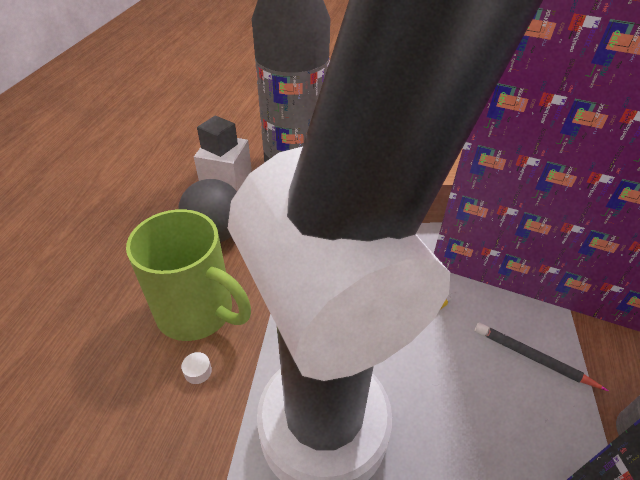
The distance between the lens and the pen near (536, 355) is forty centimetres.
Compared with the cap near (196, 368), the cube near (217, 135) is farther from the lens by twelve centimetres.
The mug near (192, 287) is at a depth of thirty-seven centimetres.
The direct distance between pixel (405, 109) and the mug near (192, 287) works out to twenty-seven centimetres.
